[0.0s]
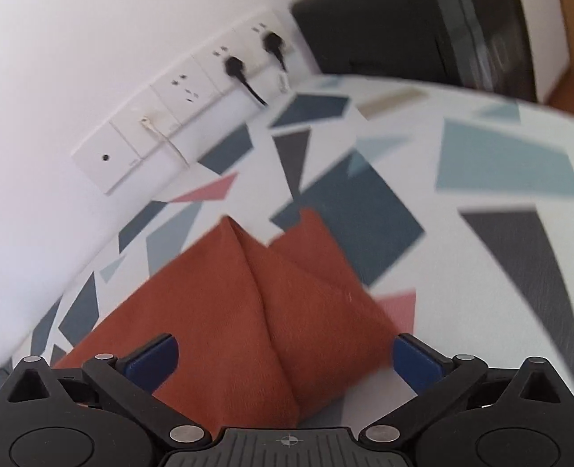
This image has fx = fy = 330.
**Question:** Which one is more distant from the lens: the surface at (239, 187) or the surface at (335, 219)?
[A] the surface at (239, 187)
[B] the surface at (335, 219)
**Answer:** A

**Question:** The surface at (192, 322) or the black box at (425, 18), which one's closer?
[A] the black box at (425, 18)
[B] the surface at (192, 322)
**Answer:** B

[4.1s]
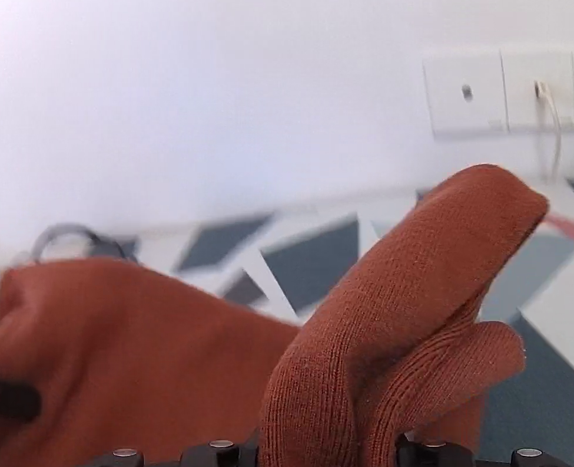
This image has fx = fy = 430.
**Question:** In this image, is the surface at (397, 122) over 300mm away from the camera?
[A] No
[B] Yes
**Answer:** B

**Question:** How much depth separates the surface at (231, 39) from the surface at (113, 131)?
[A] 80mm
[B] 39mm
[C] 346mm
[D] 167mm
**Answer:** A

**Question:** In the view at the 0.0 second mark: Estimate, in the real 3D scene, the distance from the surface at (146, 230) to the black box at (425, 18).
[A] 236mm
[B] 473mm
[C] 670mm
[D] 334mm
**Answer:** B

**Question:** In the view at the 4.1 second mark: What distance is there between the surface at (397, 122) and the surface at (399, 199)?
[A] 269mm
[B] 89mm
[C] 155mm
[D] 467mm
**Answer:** B

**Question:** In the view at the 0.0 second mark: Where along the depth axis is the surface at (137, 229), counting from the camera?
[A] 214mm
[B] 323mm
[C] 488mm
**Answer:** C

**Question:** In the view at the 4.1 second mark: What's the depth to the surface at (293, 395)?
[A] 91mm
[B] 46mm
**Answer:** A

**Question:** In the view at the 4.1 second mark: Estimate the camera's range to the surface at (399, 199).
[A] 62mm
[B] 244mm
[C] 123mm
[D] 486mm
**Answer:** D

